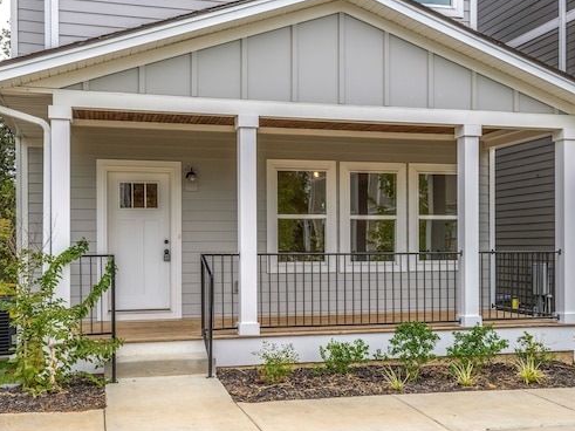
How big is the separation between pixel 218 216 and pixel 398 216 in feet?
8.37

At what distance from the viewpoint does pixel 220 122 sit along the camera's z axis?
8.02 meters

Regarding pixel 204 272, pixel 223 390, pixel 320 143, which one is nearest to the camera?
pixel 223 390

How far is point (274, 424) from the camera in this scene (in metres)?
5.20

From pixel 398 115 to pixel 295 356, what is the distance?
2.93 metres

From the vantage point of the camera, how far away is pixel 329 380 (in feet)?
22.0

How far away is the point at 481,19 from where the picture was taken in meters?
13.3

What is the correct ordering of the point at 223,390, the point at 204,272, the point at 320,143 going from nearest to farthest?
the point at 223,390
the point at 204,272
the point at 320,143

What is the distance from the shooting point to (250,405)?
5752 millimetres

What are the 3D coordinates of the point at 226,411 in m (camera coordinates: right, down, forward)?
(-0.51, 1.65, 5.54)

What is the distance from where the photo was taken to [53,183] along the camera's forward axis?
6484 millimetres

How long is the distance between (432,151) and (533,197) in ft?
10.3

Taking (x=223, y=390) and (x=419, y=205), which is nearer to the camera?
(x=223, y=390)

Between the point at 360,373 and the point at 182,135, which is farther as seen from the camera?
the point at 182,135

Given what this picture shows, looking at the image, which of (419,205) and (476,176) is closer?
(476,176)

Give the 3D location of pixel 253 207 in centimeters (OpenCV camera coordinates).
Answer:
(-36, -8, 705)

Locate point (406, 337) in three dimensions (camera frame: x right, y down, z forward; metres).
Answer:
(1.25, 1.28, 6.85)

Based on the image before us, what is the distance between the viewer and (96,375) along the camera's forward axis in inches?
264

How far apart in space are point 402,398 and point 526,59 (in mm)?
4103

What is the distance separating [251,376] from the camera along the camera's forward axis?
678 cm

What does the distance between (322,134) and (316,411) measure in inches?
167

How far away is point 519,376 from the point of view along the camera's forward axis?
6.93m

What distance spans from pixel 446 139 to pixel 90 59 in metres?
5.10
